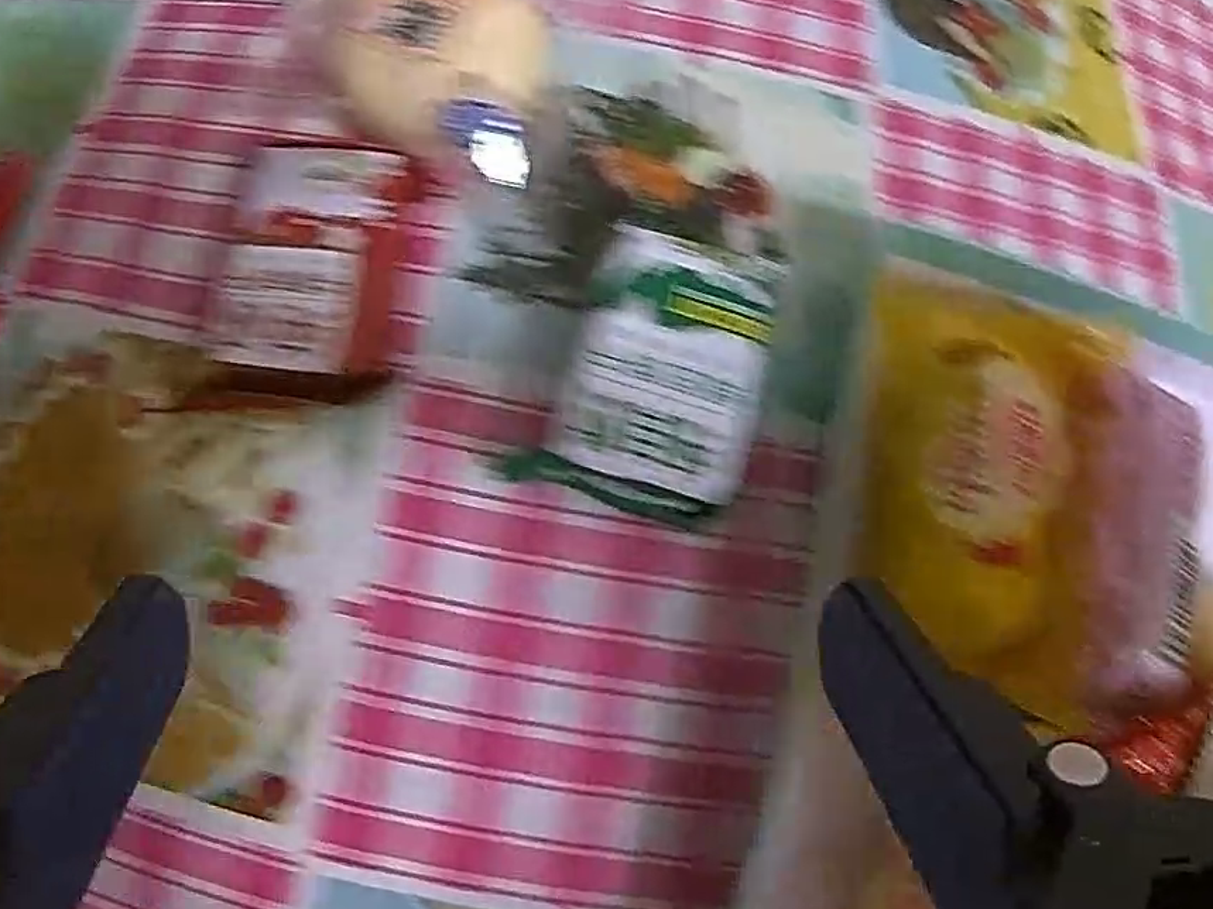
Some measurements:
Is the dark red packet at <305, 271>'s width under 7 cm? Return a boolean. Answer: True
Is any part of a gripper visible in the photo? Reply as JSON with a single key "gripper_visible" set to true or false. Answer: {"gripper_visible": true}
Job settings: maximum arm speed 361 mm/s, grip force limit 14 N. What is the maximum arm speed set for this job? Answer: 361 mm/s
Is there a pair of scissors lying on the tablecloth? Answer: No, there isn't.
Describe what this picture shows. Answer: A gripper with two dark fingers hovers over a pink and white checked tablecloth with food pictures, on which several colourful packets are lying, all slightly blurred.
